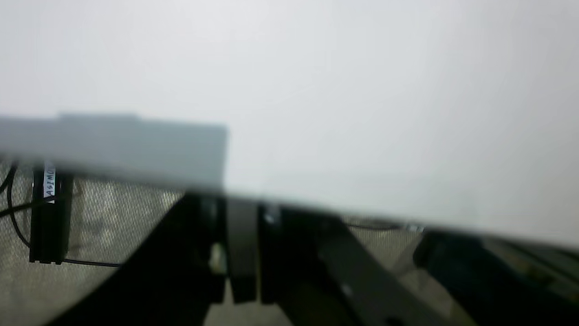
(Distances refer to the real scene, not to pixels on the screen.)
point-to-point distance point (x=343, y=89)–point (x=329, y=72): 0.6 cm
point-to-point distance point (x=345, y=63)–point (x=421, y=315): 6.4 cm
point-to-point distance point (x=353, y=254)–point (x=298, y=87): 4.5 cm
